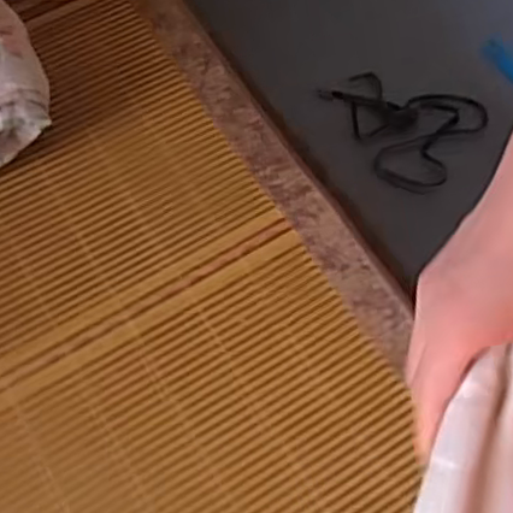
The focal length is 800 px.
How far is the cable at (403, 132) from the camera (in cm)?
120.9
